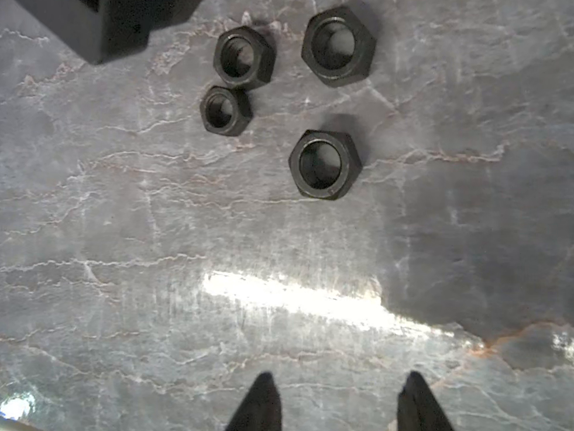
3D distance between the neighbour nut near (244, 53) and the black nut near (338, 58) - 1.6 in
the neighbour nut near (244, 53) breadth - 0.9 in
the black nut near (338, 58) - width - 1.1 in
